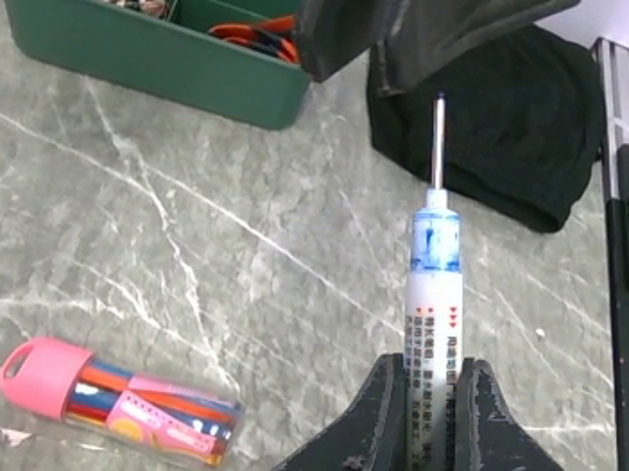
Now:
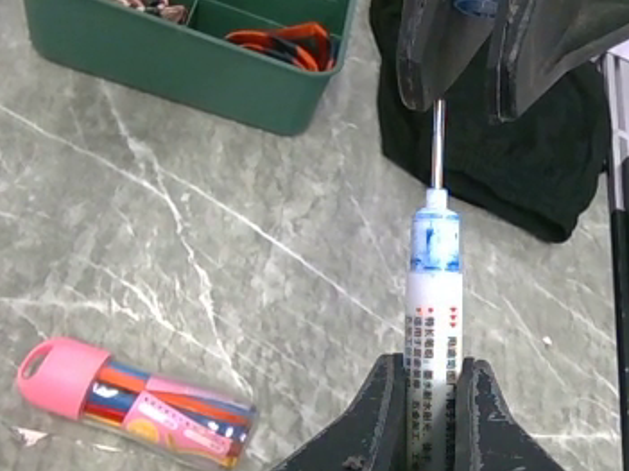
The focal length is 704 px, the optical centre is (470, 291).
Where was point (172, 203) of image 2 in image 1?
[158, 199]
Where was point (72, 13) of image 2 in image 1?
[53, 10]
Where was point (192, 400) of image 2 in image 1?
[176, 398]
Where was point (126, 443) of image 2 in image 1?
[110, 442]
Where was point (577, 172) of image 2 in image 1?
[571, 161]
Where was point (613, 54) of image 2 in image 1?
[609, 40]
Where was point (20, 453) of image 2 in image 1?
[4, 454]
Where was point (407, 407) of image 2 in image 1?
on the gripper
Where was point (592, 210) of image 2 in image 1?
[586, 199]
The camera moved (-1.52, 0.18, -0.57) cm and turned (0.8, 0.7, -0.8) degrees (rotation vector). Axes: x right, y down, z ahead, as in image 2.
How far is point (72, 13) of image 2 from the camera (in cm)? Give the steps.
Match in image 1: (53, 10)
Lens distortion: too large to triangulate
Depth by eye ≈ 49.3 cm
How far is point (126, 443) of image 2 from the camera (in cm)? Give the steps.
Match in image 1: (110, 442)
Lens distortion: small
Corrected for the turn = (110, 442) rotated by (-0.8, -0.7, 0.8) degrees = (96, 448)
Disparity in x = 96 − 126 = -30 px
Pixels from centre = 96 − 470 = -374 px
Depth = (focal length × move right − pixels from centre × move ahead) ÷ disparity = (704 × (-1.52) − (-374) × (-0.57)) ÷ (-30) = (-1070.08 − 213.18) ÷ (-30) = -1283.26 ÷ (-30) = 42.8 cm
